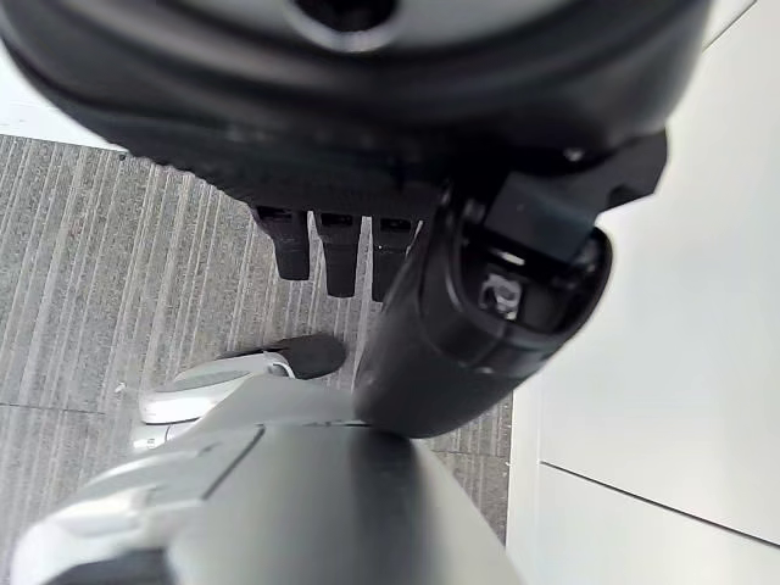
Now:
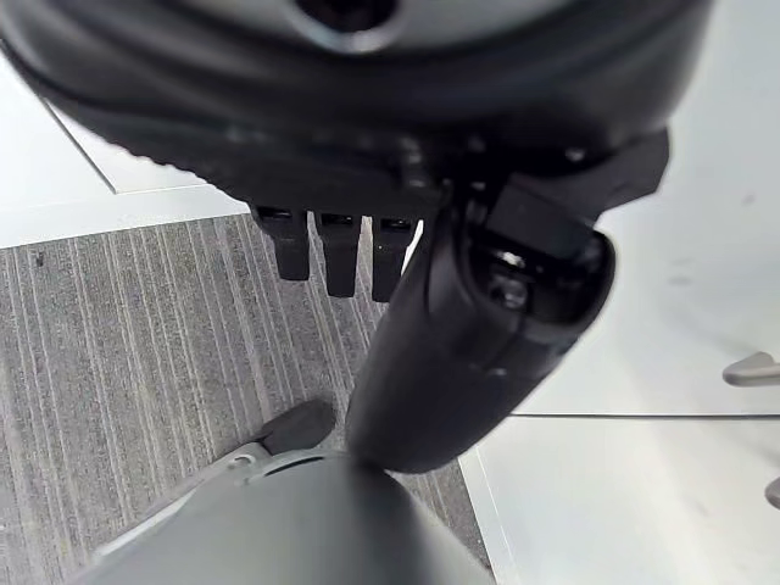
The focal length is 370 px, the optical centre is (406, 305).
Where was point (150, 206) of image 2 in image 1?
hidden
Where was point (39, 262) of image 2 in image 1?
hidden
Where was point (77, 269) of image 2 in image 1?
hidden
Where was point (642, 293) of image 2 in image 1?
out of view
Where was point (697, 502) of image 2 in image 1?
out of view
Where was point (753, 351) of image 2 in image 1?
out of view
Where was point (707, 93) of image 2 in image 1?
out of view
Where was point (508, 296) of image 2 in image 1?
on the gripper
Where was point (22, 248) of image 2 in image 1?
hidden
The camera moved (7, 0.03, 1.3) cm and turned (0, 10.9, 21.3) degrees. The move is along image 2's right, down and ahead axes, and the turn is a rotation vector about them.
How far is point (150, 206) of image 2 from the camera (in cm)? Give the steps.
Match in image 1: hidden, so can't triangulate
Estimated depth ≈ 55.9 cm
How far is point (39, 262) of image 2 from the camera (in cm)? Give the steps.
Match in image 1: hidden, so can't triangulate
Estimated depth ≈ 53.2 cm
